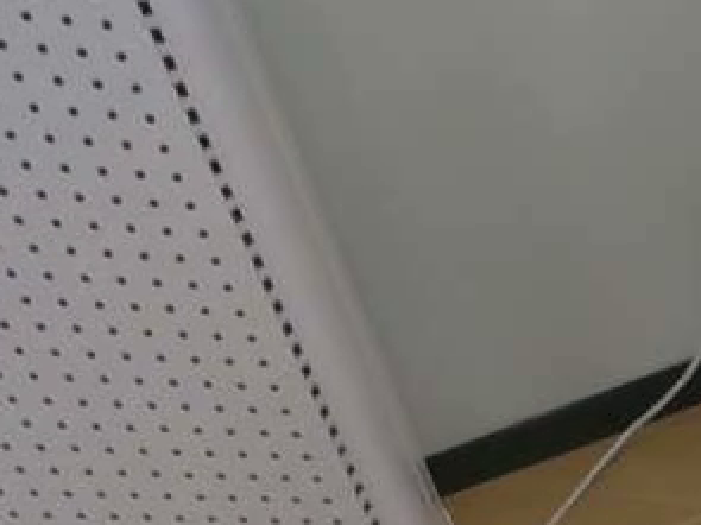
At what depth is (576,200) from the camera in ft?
3.503

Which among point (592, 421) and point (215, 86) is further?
point (592, 421)

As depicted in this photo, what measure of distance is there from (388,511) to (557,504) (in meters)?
0.507

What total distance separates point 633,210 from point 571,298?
0.125 meters

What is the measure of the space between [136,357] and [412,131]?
57.5 centimetres

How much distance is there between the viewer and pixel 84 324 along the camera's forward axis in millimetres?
539

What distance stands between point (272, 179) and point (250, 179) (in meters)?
0.016

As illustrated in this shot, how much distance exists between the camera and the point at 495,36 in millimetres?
1026

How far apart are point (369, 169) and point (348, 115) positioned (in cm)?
6.2

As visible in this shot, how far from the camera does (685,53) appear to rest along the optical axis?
1029 mm

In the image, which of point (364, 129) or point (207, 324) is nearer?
point (207, 324)

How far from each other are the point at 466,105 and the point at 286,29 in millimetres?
204

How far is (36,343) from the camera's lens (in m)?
0.540

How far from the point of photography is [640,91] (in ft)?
3.407

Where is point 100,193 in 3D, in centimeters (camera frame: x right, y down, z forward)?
(-12.9, -3.4, 52.3)

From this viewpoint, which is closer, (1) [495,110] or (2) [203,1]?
(2) [203,1]

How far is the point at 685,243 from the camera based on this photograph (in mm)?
1080

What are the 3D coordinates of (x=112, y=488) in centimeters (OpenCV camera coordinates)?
(-13.9, 13.4, 56.1)

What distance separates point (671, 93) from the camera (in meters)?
1.039

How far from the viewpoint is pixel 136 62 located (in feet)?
1.668

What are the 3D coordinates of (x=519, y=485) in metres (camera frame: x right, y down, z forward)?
(0.203, 0.271, 1.102)
